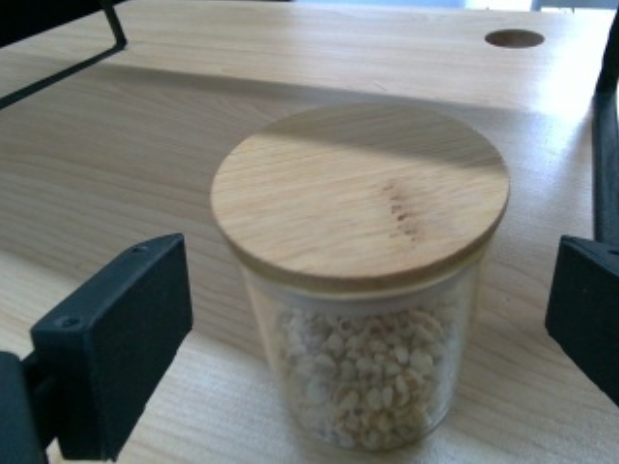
Looking at this photo, what's the depth of point (546, 146)? A rough figure will do.
I'd say 24 cm.
How far off is point (119, 296) from whoever took this picture? A rough figure will do.
7 cm or so.
Is point (78, 331) at a shallower depth than point (336, 35)?
Yes
What's the camera's distance to point (326, 352)? A rough figure will do.
About 9 cm from the camera.
Which is closer to the camera if you compare point (68, 257) and point (49, 336)?
Going with point (49, 336).
Kindly provide the distance between point (49, 336) and point (68, 257). A rough figure will do.
Straight line: 17 cm.
